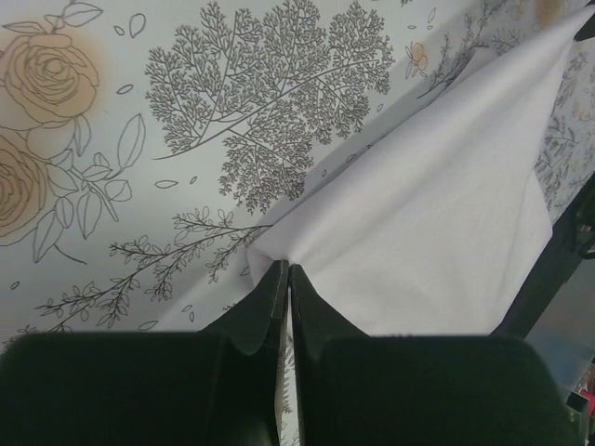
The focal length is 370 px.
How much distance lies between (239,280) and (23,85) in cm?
11.3

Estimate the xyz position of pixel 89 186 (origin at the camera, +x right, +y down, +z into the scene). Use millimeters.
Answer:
(-72, -14, 130)

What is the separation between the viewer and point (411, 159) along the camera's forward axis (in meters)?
0.181

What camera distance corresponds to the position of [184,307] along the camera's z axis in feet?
0.542

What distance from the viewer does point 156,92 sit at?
0.440 ft

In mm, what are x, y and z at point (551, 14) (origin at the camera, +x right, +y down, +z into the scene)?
(201, -163, 277)

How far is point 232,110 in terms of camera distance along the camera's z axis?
0.153 metres

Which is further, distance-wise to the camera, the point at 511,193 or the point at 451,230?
the point at 511,193

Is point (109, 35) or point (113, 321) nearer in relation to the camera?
point (109, 35)

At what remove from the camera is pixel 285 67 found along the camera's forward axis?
162 mm

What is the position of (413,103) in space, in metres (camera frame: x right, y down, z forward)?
(0.073, -0.073, 0.215)

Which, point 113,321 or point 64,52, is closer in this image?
point 64,52

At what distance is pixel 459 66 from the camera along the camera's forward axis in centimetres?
23.0

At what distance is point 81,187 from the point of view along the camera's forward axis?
12.9 centimetres

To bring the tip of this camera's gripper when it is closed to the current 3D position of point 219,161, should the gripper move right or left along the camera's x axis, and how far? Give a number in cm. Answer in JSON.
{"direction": "left", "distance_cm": 2.9}

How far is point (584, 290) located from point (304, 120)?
59.1cm

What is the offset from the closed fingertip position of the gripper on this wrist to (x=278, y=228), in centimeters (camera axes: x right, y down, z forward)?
(-0.4, -1.7, 2.0)

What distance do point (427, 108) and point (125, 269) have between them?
0.165m

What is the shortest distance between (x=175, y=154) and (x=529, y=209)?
0.892 ft

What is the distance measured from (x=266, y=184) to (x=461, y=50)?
0.160 m

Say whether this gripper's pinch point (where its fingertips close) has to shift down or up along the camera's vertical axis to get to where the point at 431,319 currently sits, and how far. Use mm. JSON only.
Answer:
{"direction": "down", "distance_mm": 43}

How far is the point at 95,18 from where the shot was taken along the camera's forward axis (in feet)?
0.386

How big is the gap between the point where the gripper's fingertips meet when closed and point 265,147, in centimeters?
5.8

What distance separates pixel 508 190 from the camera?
0.803 feet

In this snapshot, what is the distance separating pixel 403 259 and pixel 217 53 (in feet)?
0.469

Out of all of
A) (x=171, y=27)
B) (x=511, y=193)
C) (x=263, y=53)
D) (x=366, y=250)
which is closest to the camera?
(x=171, y=27)

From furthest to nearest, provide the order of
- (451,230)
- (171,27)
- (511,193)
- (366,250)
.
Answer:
(511,193) > (451,230) > (366,250) > (171,27)
